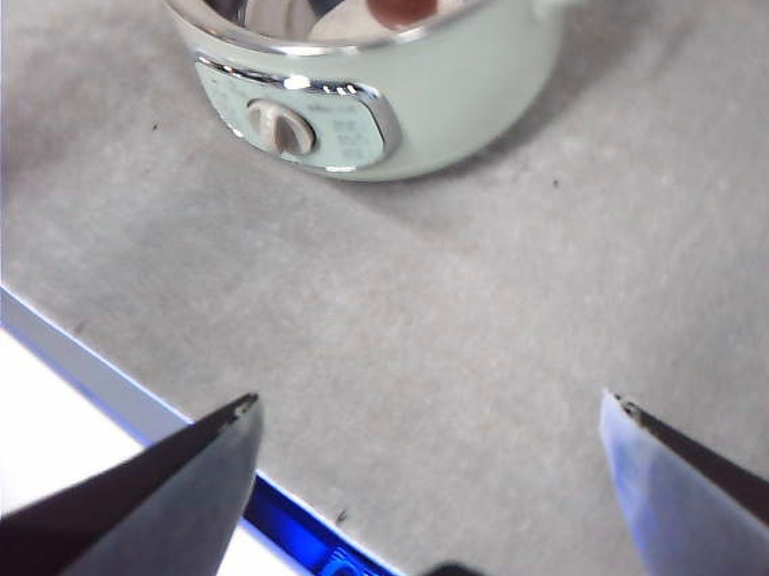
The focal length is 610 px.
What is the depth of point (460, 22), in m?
0.30
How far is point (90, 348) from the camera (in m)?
0.40
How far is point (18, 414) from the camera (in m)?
0.39
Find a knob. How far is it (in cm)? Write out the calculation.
Pixel: (284, 131)
Edges: (248, 114), (313, 147)
Size in pixels = sqrt((313 - 248)**2 + (147 - 114)**2) = 73 px
True size ~ 3.9 cm
Depth = focal length * true size / size in pixels = 610 * 3.9 / 73 = 32.6 cm
